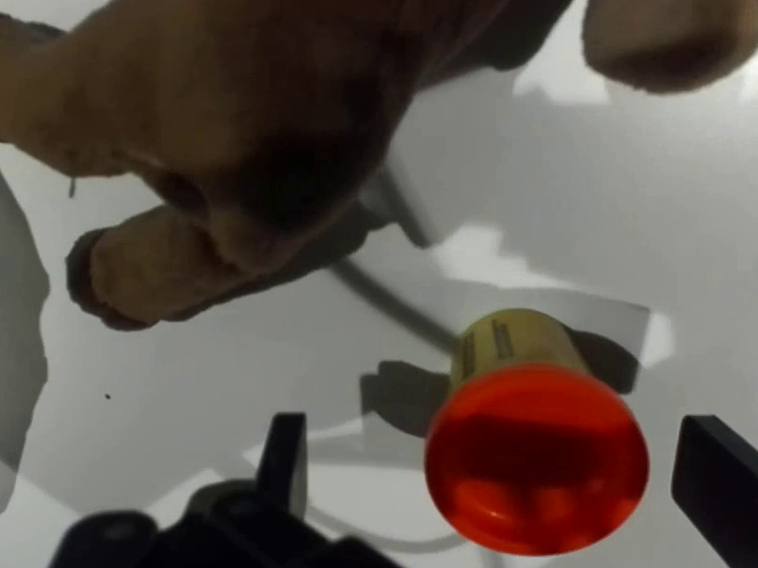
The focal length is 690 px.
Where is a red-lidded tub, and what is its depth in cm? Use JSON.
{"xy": [537, 462], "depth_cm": 16.7}
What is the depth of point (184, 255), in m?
0.161
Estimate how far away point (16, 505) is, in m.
0.264
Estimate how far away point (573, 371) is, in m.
0.164
